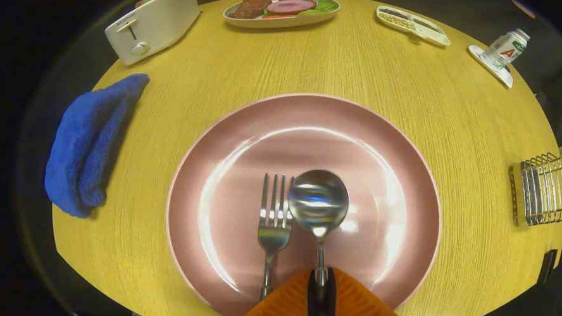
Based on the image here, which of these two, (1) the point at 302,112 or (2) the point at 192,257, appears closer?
(2) the point at 192,257

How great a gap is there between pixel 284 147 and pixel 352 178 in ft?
0.204

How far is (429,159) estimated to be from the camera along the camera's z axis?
171mm

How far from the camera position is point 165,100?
0.222m

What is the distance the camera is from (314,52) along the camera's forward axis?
237 mm

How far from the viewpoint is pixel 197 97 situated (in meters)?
0.216

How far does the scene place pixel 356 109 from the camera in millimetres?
159

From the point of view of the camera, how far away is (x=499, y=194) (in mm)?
147

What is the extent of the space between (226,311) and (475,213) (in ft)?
0.877

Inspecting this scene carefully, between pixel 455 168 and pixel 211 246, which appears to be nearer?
pixel 211 246

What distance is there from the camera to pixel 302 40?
0.825 feet

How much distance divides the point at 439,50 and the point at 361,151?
1.112 ft

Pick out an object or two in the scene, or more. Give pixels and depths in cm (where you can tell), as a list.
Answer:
- small tray [412, 25]
- yellow wood table [421, 113]: 19.4 cm
- bottle [504, 50]
- fork [273, 221]: 14.8 cm
- blue cloth [87, 145]
- holder [545, 187]

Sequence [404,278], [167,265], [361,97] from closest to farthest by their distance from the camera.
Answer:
[404,278] < [167,265] < [361,97]

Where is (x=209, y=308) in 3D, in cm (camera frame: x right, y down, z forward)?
(-7.6, 14.5, 13.1)

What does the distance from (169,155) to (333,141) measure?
0.157m

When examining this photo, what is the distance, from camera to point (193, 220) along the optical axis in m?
0.146

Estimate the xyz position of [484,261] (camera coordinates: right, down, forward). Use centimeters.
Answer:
(22.5, 12.5, 11.7)
